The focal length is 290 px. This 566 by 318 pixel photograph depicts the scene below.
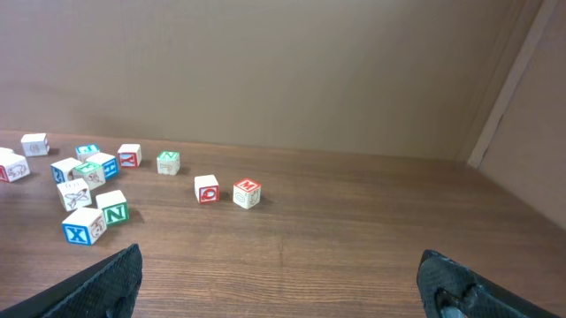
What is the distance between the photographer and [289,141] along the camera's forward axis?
2.101 feet

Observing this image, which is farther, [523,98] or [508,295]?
[523,98]

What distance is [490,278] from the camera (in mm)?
353

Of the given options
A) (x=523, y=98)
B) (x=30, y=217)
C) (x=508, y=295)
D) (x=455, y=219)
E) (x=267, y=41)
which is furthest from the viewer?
(x=523, y=98)

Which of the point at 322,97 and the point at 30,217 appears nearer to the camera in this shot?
the point at 30,217

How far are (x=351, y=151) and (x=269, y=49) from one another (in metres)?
0.291

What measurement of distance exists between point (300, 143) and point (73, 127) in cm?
47.5

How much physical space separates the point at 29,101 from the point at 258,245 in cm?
55.0

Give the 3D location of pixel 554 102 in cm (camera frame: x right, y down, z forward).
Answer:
(50.4, -10.3, 52.4)

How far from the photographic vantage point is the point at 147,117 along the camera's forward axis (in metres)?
0.590

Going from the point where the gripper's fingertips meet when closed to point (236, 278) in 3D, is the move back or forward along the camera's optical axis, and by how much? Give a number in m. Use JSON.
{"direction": "forward", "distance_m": 0.216}

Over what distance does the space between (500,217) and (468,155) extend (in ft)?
0.799

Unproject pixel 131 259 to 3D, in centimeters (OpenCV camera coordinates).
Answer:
(-4.6, 3.1, 8.8)

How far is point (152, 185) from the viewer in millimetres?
455

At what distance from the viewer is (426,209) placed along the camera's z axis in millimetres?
482

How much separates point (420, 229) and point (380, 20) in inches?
15.20

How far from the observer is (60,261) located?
0.304 meters

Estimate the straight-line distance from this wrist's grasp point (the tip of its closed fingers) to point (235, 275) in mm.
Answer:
245

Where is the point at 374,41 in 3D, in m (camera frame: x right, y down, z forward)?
(0.184, -0.229, 0.558)

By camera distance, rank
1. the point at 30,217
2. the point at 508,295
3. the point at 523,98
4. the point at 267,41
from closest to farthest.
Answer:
1. the point at 508,295
2. the point at 30,217
3. the point at 267,41
4. the point at 523,98

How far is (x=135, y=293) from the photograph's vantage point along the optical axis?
0.092 m

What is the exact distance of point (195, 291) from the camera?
0.953ft

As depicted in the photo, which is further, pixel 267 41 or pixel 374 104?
pixel 374 104

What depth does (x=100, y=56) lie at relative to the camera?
0.531 m

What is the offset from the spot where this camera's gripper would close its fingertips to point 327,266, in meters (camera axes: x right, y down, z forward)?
(0.057, 0.095, 0.249)

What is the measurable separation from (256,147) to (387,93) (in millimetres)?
303

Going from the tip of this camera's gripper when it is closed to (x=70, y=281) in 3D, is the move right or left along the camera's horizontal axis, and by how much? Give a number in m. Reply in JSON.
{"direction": "left", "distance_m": 0.050}
